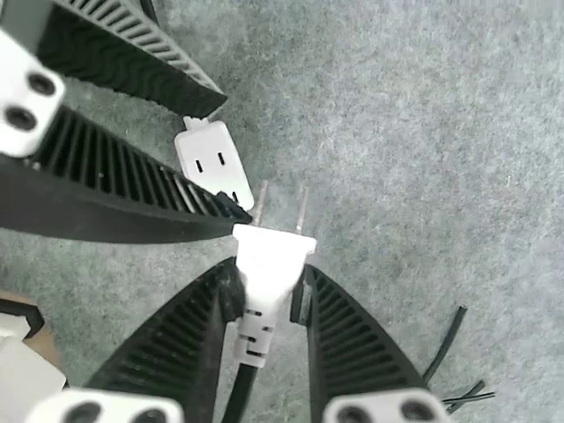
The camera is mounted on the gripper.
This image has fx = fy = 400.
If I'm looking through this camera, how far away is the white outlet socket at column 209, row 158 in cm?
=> 20.5 cm
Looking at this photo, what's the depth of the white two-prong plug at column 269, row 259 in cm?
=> 11.4 cm
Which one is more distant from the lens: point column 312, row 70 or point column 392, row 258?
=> point column 392, row 258
